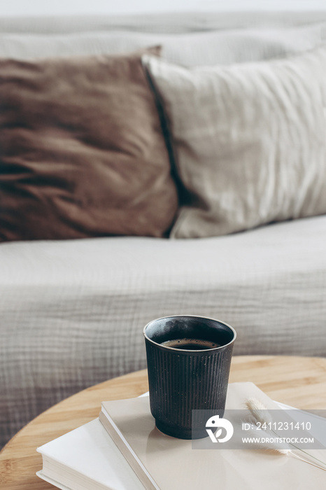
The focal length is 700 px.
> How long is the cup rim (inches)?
approx. 3 in
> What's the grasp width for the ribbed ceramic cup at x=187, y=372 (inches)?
approx. 3 in
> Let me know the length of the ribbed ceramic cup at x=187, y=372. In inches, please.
approx. 4 in
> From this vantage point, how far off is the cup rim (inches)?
approx. 26 in
